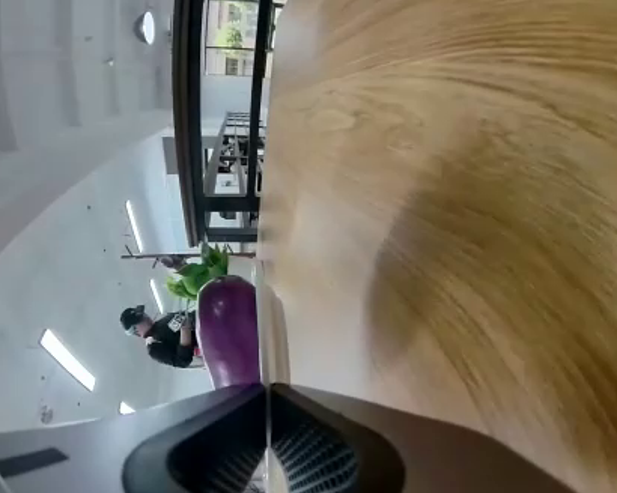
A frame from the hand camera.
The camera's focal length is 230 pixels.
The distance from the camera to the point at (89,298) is 9.3 ft.
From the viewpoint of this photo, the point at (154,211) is 15.3 ft away.
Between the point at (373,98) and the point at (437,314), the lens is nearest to the point at (437,314).
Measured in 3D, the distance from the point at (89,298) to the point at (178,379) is 10.9 ft.
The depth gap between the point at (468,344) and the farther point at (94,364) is 8.3 ft.
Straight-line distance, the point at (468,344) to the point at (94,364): 16.4 ft.
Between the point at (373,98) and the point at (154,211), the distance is 19.3 ft.
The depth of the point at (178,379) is 15.6 ft.
